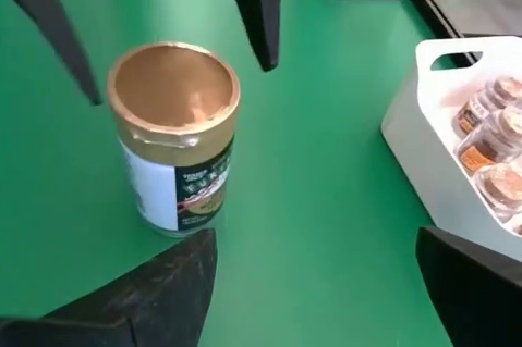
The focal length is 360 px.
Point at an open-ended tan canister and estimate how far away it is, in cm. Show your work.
Pixel: (173, 85)
Edges: (123, 150), (234, 123)
Size in pixels = √((234 - 123)² + (150 - 123)²) = 114 px
Physical size ≈ 5.2 cm
Distance = focal length × physical size / size in pixels = 360 × 5.2 / 114 = 16.4 cm
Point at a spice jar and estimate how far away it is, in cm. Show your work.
Pixel: (493, 145)
Edges: (482, 124), (511, 160)
Size in pixels = √((511 - 482)² + (160 - 124)²) = 46 px
Physical size ≈ 3.8 cm
Distance = focal length × physical size / size in pixels = 360 × 3.8 / 46 = 29.7 cm
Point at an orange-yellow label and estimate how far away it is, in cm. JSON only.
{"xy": [473, 160], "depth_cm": 30.7}
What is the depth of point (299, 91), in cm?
33.5
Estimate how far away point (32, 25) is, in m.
0.31
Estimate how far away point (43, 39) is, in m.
0.30
